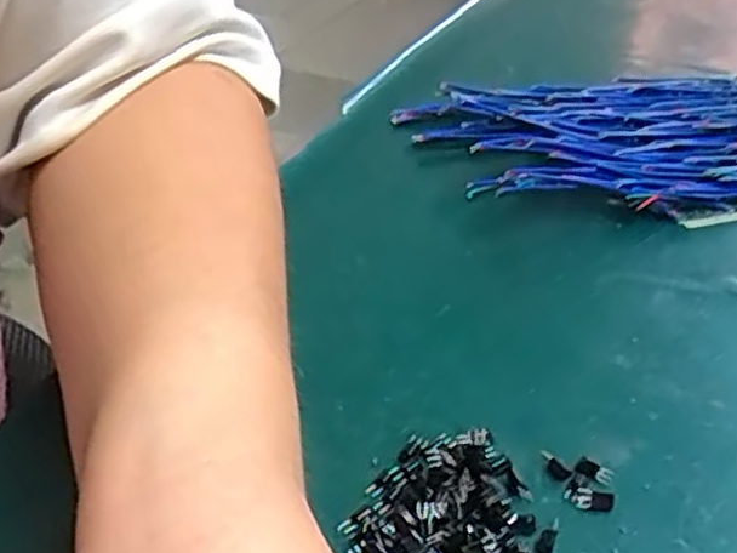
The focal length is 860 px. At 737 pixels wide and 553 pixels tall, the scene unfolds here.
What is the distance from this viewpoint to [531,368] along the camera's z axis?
325 millimetres

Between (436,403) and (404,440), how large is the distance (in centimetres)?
2.1

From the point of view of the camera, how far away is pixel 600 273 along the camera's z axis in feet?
1.236

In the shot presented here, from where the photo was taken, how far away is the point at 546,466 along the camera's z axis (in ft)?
0.909

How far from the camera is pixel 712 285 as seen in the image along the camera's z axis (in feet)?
1.223

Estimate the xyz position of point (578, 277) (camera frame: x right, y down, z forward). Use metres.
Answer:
(0.095, 0.000, 0.379)

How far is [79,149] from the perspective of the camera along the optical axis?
261 millimetres

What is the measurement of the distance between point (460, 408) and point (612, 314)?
0.094m

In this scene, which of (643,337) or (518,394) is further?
(643,337)

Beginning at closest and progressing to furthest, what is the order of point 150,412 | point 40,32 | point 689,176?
point 150,412, point 40,32, point 689,176

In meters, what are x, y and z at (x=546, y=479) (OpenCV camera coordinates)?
(0.058, 0.067, 0.274)

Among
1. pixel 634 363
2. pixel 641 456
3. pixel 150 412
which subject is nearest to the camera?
pixel 150 412

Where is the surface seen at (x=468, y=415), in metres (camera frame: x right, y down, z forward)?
(0.035, 0.049, 0.297)

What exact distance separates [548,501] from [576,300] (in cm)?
12.3

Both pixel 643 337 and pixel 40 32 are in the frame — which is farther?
pixel 643 337

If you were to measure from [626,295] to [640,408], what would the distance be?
74 mm

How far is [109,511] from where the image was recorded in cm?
15.1

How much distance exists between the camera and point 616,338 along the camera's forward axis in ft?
1.116

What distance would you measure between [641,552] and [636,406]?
0.068 m

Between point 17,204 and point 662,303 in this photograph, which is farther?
point 662,303

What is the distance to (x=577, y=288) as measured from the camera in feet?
1.227

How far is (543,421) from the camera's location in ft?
0.968

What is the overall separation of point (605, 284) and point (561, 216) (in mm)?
67
